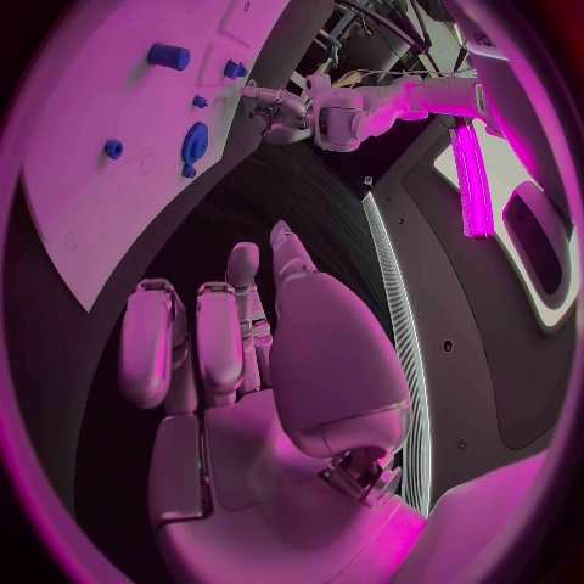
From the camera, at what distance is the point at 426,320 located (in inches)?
50.78

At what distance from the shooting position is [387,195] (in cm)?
228.3

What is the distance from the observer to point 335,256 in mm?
1338

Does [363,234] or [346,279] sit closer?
[346,279]

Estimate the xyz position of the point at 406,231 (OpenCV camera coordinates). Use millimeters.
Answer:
(1596, -642, 1791)

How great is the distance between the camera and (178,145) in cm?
17.4

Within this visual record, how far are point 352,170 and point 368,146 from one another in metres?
0.477

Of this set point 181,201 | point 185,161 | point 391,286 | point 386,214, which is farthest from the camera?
point 386,214

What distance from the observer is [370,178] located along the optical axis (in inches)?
100.25

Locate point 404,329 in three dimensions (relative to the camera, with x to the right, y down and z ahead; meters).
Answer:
(1.251, 0.320, 1.473)

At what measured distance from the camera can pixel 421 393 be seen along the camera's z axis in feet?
3.564

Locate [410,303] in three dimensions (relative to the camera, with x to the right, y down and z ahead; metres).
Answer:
(1.359, 0.105, 1.507)

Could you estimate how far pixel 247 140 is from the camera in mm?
508

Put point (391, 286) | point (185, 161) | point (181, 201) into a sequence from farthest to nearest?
1. point (391, 286)
2. point (181, 201)
3. point (185, 161)

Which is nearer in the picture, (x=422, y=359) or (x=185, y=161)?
(x=185, y=161)

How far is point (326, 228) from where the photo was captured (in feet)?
4.689

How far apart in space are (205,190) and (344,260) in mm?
1277

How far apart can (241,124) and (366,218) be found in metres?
2.773

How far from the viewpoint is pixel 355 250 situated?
1.695m

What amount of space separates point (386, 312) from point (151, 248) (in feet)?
6.431

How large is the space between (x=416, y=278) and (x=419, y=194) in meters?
1.079

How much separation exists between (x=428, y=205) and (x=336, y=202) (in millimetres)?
1281

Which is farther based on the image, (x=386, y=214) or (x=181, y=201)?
(x=386, y=214)
